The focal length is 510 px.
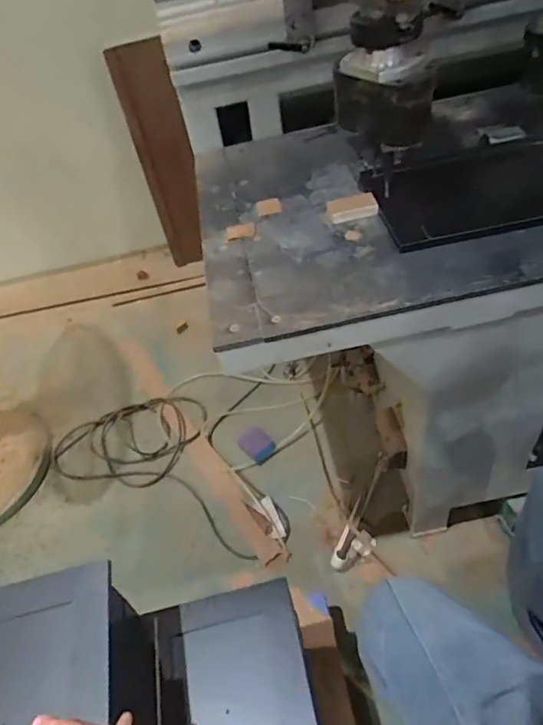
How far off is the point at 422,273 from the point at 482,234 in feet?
0.324

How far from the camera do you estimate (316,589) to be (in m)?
1.141

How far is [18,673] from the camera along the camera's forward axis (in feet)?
1.776

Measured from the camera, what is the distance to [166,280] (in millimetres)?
2037

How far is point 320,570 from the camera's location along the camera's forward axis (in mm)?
1163

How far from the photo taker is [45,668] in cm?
55.1

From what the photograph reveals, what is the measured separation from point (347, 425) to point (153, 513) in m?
0.571

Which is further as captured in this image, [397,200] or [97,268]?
[97,268]

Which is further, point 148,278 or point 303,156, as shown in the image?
point 148,278

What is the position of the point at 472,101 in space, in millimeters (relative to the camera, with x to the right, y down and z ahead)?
(379, -491, 968)

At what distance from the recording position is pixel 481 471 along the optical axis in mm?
1009

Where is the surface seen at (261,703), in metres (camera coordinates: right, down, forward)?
(-0.013, 0.434, 0.654)

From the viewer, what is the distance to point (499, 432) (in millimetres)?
912

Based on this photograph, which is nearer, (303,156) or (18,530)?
(303,156)

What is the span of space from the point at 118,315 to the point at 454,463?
4.328ft

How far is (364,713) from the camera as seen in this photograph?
949 mm

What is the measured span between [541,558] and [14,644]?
70.8 cm

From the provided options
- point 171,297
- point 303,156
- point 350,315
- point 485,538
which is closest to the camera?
point 350,315

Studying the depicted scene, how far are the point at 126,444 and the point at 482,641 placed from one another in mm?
1066

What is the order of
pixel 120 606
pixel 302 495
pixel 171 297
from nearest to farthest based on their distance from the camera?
1. pixel 120 606
2. pixel 302 495
3. pixel 171 297

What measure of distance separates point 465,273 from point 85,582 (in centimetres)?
59.2

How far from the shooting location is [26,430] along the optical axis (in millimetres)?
1482

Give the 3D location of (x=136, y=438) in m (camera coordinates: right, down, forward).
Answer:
(-0.391, 0.220, 1.490)
